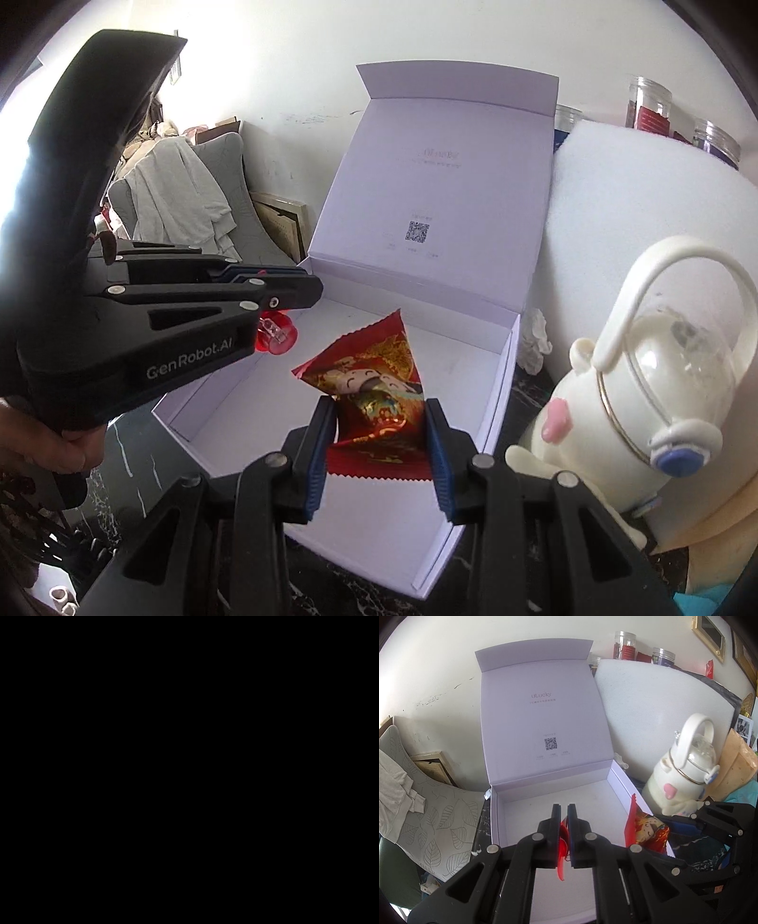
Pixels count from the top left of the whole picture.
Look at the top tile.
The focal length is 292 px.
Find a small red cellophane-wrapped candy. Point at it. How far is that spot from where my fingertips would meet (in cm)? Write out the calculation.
Where the fingertips would meet: at (379, 408), depth ~ 12.9 cm
Small red cellophane-wrapped candy: at (277, 335), depth ~ 14.1 cm
Forward = object depth - fingertip depth = 14.1 - 12.9 = 1.2 cm
Right of the fingertips ~ -5.2 cm
Down from the fingertips ~ -3.3 cm
Distance = sqrt(forward**2 + right**2 + down**2) = sqrt(1.2**2 + (-5.2)**2 + (-3.3)**2) = 6.3 cm
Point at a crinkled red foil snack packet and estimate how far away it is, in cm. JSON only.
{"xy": [376, 380], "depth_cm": 11.1}
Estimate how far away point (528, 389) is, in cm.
23.9
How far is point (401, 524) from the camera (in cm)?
16.9
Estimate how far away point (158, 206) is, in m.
0.59
